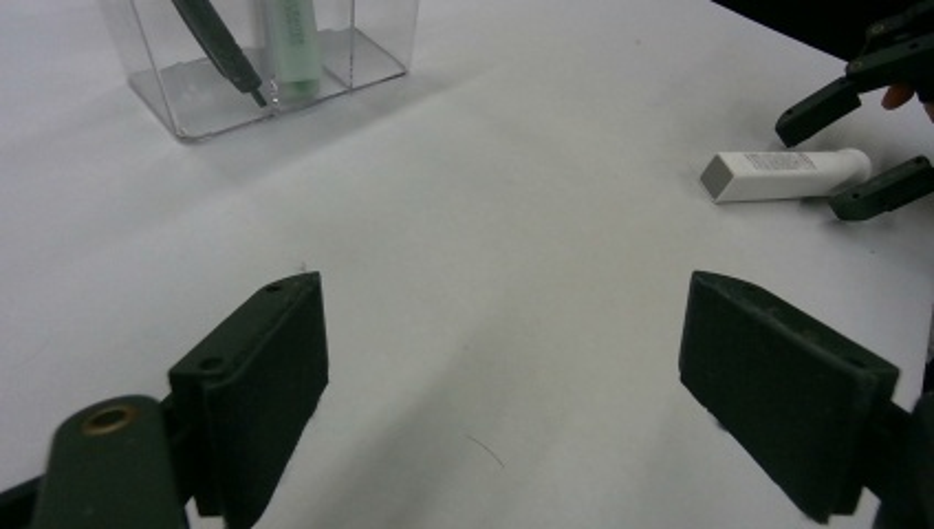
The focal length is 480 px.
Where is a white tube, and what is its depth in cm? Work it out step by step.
Location: (743, 177)
Edge pixels: (786, 154), (786, 198)
Apparent size = 198 - 154 = 44 px
Real size ~ 2.3 cm
Distance from the camera = focal length * real size / apparent size = 480 * 2.3 / 44 = 25.1 cm
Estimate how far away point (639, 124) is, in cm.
28.1
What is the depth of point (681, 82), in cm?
32.8
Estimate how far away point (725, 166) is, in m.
0.23
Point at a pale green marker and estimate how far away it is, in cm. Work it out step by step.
Location: (294, 49)
Edge pixels: (267, 51), (318, 48)
Apparent size = sqrt((318 - 267)**2 + (51 - 48)**2) = 51 px
Real size ~ 2.2 cm
Distance from the camera = focal length * real size / apparent size = 480 * 2.2 / 51 = 20.7 cm
